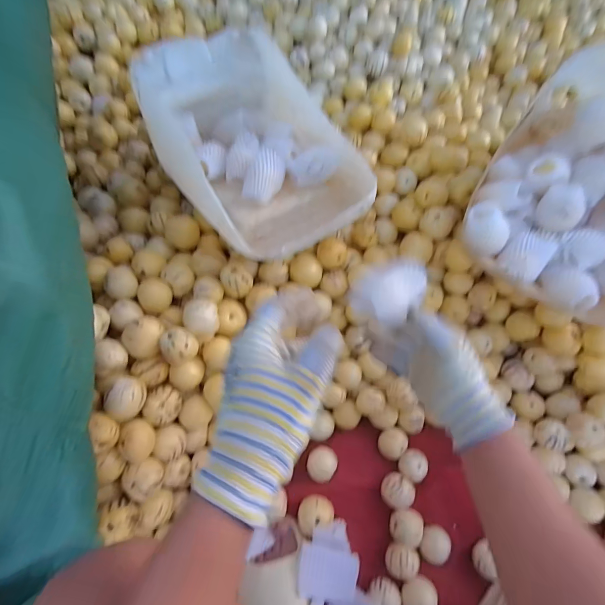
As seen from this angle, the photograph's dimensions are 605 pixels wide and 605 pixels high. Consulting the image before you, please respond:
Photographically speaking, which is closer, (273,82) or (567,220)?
(567,220)

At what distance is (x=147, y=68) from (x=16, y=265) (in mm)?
404

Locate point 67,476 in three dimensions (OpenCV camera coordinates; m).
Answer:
(-0.288, 0.214, 0.449)

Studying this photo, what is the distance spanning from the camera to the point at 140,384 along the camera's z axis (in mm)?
555

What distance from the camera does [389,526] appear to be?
64.7 cm

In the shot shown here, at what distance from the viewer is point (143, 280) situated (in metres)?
0.635

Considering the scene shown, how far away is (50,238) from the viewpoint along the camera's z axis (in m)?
0.447

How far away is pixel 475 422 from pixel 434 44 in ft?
3.462

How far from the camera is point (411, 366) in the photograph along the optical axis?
41.8 centimetres

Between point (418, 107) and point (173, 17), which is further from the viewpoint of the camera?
point (173, 17)

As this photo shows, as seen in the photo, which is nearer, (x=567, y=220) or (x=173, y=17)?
(x=567, y=220)

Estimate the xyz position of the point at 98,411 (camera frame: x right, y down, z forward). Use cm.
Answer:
(-31.1, 16.7, 55.6)

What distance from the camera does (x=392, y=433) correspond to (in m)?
0.701

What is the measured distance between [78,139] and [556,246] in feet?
3.583

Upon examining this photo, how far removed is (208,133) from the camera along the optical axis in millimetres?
743

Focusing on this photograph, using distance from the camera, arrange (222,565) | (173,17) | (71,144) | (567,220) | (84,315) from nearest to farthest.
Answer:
(222,565) → (84,315) → (567,220) → (71,144) → (173,17)

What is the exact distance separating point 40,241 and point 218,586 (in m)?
0.409

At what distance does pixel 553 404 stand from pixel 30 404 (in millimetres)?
881

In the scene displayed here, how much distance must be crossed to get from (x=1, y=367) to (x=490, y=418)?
1.678ft

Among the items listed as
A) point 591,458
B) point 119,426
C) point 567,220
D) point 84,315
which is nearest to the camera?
point 84,315

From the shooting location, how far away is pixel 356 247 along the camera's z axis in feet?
2.569

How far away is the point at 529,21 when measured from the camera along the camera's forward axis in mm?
1032

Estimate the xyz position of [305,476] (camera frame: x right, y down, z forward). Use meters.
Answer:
(0.007, 0.329, 0.680)
